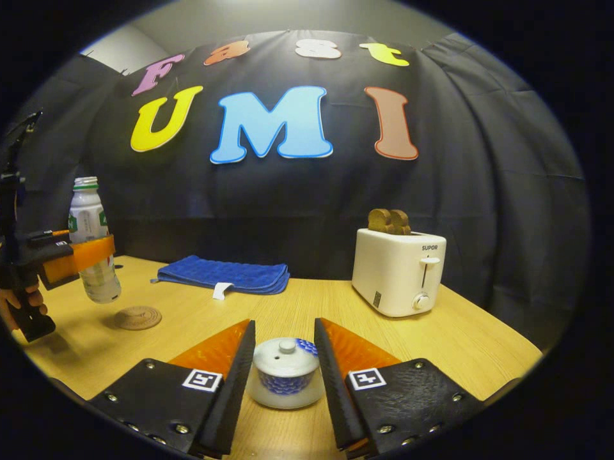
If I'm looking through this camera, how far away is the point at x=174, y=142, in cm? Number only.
54.1
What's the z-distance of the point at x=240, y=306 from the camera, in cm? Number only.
36.4
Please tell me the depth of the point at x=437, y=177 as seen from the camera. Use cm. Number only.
51.9
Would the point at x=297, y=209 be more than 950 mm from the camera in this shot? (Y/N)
N
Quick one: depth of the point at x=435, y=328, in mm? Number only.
258
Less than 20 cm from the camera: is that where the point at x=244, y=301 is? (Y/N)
N
